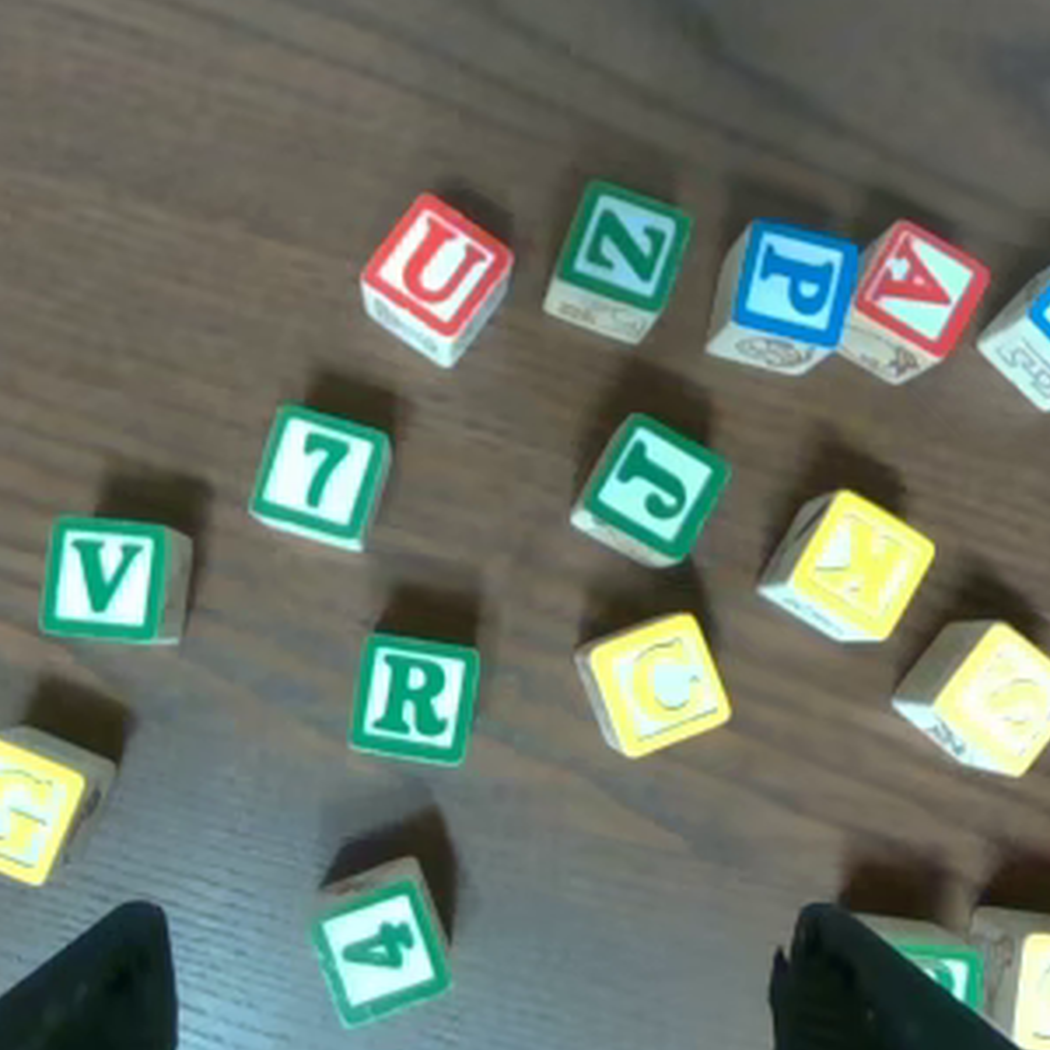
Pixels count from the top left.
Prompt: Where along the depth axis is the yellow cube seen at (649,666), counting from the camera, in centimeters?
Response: Maybe 29.1 cm.

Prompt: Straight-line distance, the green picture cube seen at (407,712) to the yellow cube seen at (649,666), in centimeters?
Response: It comes to 6.3 cm.

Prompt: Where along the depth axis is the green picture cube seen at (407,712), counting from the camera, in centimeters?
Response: The green picture cube seen at (407,712) sits about 28.9 cm away.

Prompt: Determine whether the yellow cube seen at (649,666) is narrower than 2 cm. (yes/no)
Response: no

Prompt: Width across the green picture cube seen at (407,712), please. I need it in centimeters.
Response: roughly 2.9 cm

